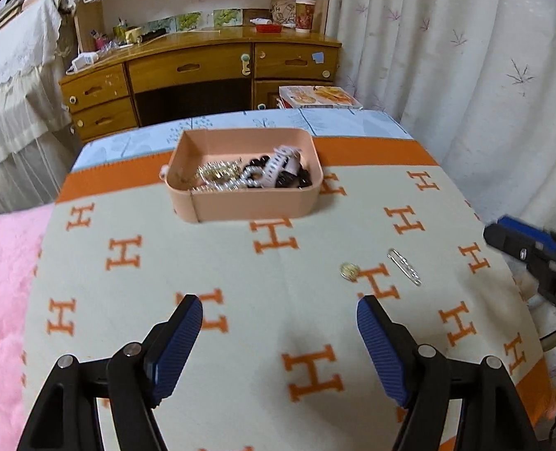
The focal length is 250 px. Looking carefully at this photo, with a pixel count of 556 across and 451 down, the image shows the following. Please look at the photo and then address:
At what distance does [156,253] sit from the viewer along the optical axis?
254 mm

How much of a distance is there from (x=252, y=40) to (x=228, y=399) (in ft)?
3.32

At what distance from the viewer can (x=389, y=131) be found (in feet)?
1.49

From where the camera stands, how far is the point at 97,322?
19.7 centimetres

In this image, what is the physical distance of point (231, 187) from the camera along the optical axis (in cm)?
28.4

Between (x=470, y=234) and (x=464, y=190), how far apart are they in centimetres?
19.6

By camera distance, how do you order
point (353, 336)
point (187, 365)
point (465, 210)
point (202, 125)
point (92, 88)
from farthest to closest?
point (92, 88), point (202, 125), point (465, 210), point (353, 336), point (187, 365)

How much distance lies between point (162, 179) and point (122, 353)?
0.997ft

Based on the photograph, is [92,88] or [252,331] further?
[92,88]

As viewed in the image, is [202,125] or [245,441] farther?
[202,125]

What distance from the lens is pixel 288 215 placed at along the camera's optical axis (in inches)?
11.30

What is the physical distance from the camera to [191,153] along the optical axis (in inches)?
13.39

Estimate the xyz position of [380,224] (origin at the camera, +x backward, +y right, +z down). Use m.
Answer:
(-0.295, 0.126, -0.002)

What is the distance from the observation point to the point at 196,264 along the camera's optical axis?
9.81 inches

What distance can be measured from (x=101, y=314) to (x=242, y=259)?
0.17 meters

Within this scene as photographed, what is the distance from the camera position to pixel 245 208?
0.891 feet

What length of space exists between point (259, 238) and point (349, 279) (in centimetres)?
10.4

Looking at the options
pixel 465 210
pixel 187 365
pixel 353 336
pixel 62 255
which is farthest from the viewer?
pixel 465 210

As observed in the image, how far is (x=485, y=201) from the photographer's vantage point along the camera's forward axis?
0.39m

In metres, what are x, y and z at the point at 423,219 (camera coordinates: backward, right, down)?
(-0.306, 0.199, -0.010)

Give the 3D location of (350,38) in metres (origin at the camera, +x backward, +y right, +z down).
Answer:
(-0.780, 0.288, -0.747)

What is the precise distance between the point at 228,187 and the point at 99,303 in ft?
0.64

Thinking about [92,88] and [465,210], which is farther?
[92,88]
